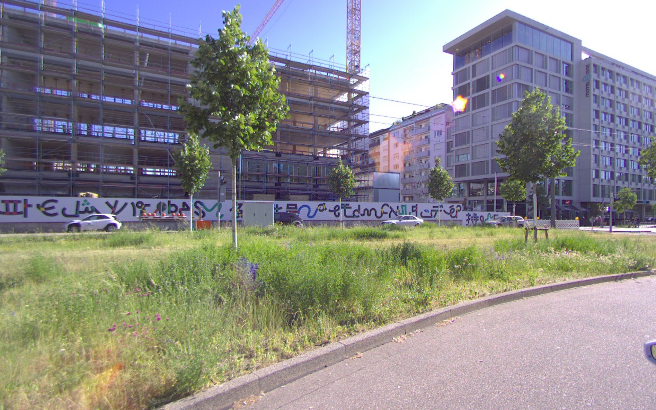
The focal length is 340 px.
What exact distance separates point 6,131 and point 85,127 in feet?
20.5

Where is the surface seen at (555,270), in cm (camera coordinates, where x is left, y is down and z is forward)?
(-523, 145, 781)

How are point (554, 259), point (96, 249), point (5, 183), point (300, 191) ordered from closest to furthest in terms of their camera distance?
point (554, 259)
point (96, 249)
point (5, 183)
point (300, 191)

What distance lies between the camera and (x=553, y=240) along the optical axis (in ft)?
35.8

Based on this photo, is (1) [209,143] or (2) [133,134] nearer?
(1) [209,143]

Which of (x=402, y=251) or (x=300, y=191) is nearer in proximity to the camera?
(x=402, y=251)

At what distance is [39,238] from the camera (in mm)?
15624

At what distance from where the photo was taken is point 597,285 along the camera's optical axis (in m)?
6.81

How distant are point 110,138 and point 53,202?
1017 centimetres

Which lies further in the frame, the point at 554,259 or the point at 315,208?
the point at 315,208

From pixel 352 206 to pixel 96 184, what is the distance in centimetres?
2721

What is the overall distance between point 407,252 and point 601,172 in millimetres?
81197

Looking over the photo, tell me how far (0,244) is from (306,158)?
1312 inches

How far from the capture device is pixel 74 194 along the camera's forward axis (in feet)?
114

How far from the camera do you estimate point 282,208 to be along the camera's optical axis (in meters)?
36.9

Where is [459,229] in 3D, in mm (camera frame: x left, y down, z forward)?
(-9920, 1763, 25610)

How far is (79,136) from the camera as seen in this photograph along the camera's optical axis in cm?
3508

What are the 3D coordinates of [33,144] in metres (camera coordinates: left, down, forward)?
(32.38, -6.33, 37.74)

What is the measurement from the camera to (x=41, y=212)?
28217mm

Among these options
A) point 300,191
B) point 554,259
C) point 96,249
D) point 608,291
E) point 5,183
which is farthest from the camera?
point 300,191

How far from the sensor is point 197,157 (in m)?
20.8

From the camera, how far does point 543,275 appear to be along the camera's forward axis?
7147 millimetres

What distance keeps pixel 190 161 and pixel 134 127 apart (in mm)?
22424
